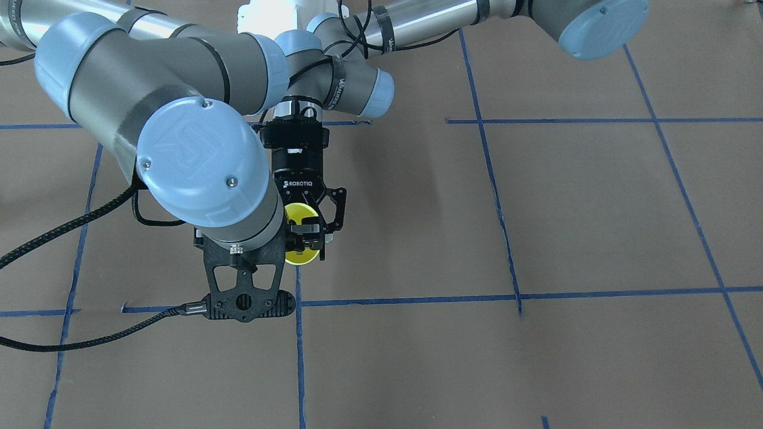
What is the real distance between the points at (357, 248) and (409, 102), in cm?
37.1
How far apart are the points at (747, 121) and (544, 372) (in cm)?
80.8
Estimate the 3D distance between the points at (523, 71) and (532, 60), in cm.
4.9
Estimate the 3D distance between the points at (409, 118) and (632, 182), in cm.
48.1
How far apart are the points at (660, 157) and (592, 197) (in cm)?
19.9
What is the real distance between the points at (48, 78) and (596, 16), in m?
0.713
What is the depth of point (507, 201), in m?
0.937
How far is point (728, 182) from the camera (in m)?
0.980
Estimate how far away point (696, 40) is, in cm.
115.2
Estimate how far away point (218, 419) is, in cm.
75.2
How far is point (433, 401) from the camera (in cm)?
77.6
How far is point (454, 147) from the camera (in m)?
0.987
